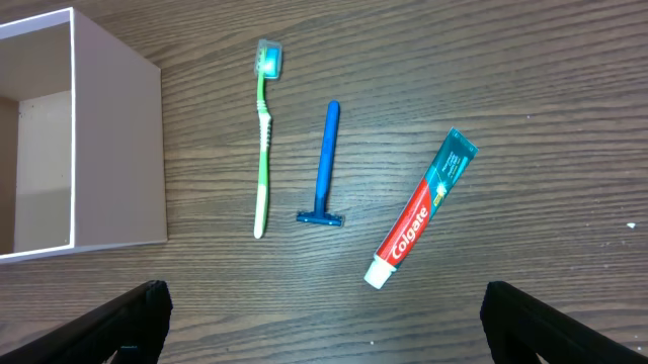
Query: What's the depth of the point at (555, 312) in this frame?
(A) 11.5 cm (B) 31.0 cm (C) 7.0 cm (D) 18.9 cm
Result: C
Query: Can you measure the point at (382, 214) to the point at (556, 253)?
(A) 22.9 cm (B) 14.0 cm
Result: B
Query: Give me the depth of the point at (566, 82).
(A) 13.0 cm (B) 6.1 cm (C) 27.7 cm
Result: C
